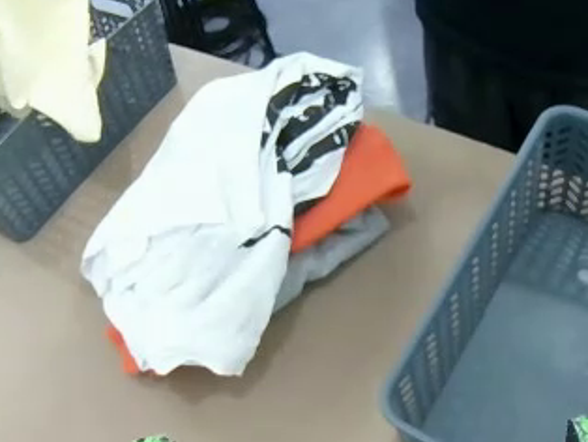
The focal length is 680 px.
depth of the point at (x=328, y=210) 56.2 centimetres
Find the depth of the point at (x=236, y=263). 52.6 centimetres
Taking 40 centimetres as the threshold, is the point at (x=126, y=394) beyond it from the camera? Yes
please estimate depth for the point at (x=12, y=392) 60.1 centimetres
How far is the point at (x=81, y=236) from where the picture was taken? 69.8 centimetres
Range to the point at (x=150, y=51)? 75.7 centimetres
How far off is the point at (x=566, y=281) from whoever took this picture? 55.9 centimetres
